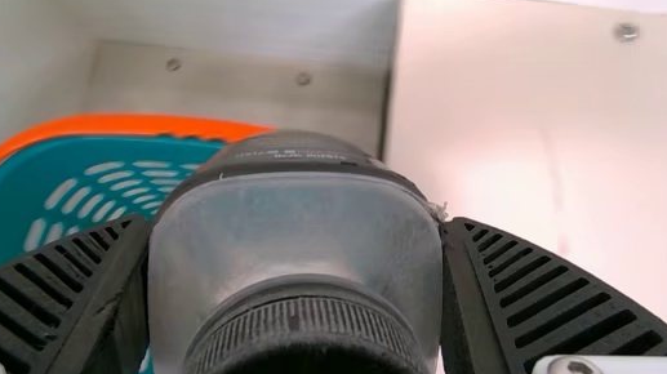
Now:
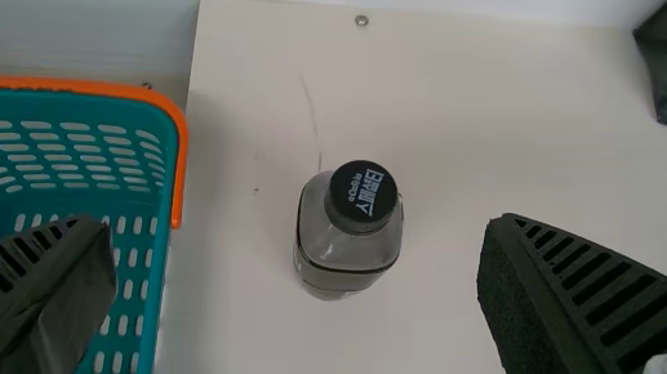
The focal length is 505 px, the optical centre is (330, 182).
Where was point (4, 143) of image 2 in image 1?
[157, 179]
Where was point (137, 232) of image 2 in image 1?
hidden
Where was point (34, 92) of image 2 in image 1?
[204, 142]
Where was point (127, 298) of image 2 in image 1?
hidden
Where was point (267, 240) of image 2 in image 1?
hidden
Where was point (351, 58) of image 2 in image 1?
[610, 92]
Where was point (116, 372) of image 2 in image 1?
out of view
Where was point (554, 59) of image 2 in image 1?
out of view
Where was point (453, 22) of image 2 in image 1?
out of view
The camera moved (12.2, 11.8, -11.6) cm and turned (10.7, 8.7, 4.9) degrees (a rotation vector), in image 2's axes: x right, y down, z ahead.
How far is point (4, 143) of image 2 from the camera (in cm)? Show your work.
Match in image 1: (157, 179)
Lens distortion: small
With the camera's turn undone = (157, 179) rotated by (-10.7, -8.7, -4.9) degrees = (66, 297)
Disparity in y = 297 - 143 = 154 px
Pixels from centre = 297 - 182 = 115 px
Depth = (focal length × move down - pixels from centre × move ahead) / disparity = (505 × 11.8 - 115 × (-11.6)) / 154 = (5959 - (-1334)) / 154 = 7293 / 154 = 47.4 cm
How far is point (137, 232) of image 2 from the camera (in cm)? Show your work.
Match in image 1: hidden, so can't triangulate
Depth by eye ≈ 56.2 cm
